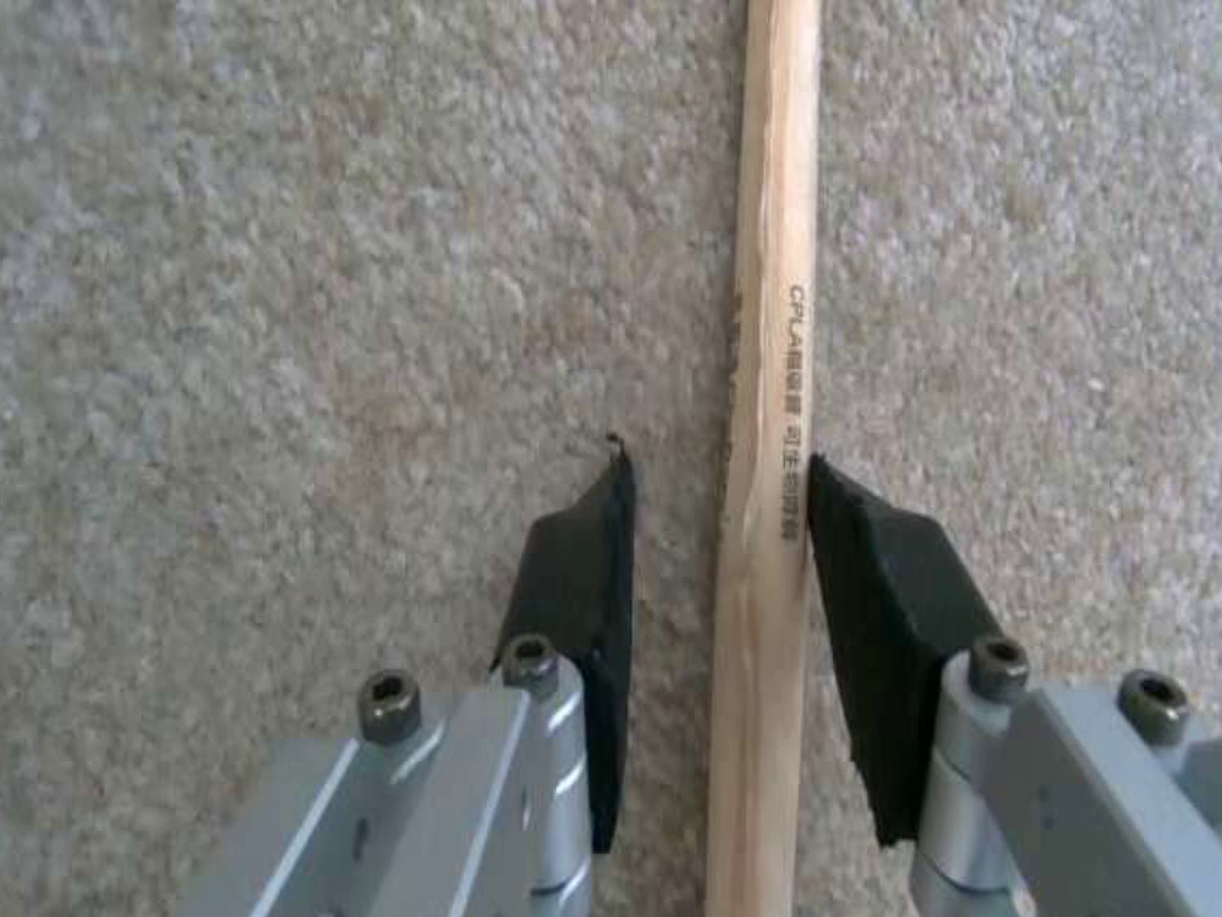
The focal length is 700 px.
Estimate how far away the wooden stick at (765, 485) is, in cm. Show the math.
True size ≈ 1.4 cm
Edge pixels: (726, 485), (806, 487)
Size in the image = sqrt((806 - 726)^2 + (487 - 485)^2) = 80 px
Distance = focal length * true size / size in the image = 700 * 1.4 / 80 = 12.2 cm
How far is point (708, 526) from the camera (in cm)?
12.9
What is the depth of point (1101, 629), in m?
0.150
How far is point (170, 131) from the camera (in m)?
0.111
